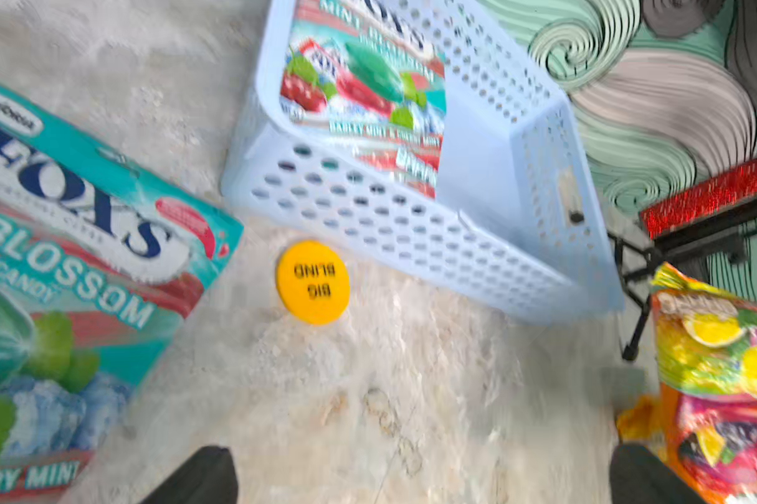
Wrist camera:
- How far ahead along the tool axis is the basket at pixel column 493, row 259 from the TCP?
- 19.0 cm
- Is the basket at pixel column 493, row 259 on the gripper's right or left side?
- right
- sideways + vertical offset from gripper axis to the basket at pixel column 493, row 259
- 5.0 cm to the right / 6.3 cm down
